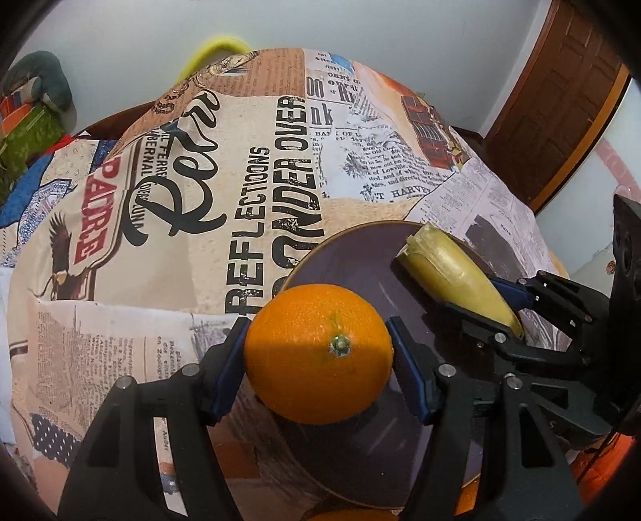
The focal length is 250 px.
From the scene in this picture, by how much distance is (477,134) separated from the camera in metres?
1.737

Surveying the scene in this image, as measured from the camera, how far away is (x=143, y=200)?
0.562 feet

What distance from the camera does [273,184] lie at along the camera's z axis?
21.6cm

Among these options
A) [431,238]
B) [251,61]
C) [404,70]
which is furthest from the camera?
[404,70]

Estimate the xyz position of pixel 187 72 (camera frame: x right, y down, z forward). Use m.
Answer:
(-0.655, -0.908, 0.808)

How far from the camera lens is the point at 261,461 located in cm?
9.4

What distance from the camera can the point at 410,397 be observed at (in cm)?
7.4

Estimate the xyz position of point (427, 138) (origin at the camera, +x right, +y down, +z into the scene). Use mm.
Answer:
(162, -185, 322)

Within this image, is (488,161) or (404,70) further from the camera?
(488,161)

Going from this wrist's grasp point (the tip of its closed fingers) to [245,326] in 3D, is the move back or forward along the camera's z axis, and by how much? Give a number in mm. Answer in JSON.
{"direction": "back", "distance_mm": 29}

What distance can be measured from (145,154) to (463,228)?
338 millimetres

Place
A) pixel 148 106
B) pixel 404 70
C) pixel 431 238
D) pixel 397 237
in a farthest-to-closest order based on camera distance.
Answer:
pixel 404 70 > pixel 148 106 > pixel 397 237 > pixel 431 238

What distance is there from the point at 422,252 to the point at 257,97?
1.068 ft

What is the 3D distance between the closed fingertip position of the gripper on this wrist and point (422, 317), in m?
0.071

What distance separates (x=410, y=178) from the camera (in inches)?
9.41

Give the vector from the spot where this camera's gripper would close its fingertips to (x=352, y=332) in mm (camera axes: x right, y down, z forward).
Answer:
(12, -8, -43)

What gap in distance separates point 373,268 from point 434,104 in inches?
74.36

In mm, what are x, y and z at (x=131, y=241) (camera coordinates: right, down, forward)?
(-142, -13, 144)

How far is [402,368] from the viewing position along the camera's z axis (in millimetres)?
87

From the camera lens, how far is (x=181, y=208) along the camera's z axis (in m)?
0.181

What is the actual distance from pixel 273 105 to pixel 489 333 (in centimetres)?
36.4

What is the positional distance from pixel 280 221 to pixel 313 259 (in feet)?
0.164

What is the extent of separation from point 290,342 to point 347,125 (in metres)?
0.320

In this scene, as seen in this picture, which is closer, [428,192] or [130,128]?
[428,192]

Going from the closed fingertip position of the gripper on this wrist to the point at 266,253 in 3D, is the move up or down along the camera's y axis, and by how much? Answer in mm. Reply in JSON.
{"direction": "up", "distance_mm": 38}

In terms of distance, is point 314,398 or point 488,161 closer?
point 314,398

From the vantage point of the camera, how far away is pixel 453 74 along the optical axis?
3.873 ft
